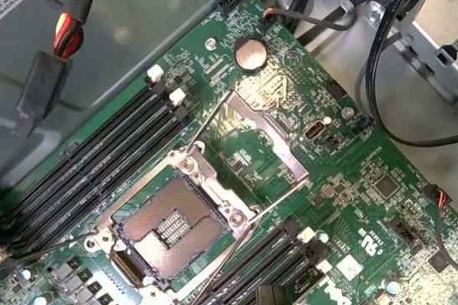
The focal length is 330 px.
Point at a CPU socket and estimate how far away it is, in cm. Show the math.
Pixel: (170, 229)
Edge pixels: (140, 257), (206, 198)
Apparent span = sqrt((206 - 140)**2 + (257 - 198)**2) = 89 px
Actual span ~ 5.7 cm
Depth = focal length * actual span / apparent span = 330 * 5.7 / 89 = 21.1 cm
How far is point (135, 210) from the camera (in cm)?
21.4
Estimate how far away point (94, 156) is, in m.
0.215
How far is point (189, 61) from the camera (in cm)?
21.9
